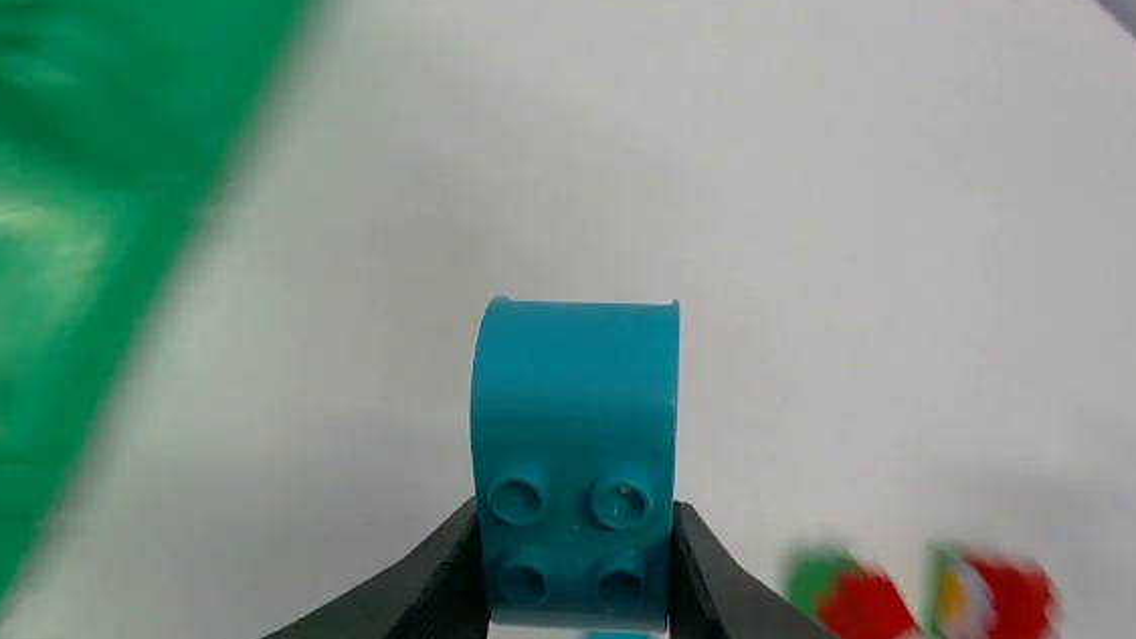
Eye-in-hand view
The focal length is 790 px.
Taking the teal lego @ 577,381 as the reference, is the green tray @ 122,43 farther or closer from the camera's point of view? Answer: farther
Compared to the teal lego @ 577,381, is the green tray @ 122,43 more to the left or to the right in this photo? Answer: left
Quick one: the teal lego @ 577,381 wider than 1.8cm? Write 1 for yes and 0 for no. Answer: 1
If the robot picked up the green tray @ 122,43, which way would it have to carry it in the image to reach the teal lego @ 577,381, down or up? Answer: down
